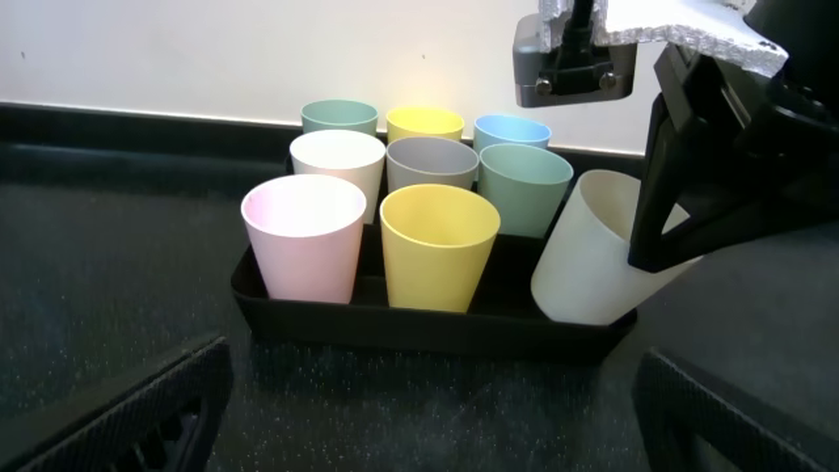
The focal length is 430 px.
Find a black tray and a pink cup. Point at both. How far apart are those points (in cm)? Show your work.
Black tray: pixel (433, 332), depth ≈ 25.9 cm
Pink cup: pixel (304, 239), depth ≈ 23.9 cm
Difference in the image plane ≈ 9.3 cm
Depth difference = 25.9 - 23.9 = 2.0 cm
Straight-line distance = sqrt(difference in the image plane^2 + depth difference^2) = sqrt(9.3^2 + 2.0^2) = 9.5 cm
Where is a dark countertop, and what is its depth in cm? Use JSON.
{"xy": [119, 277], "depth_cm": 31.9}
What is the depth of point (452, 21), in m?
0.417
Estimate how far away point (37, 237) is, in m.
0.351
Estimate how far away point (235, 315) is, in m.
0.295
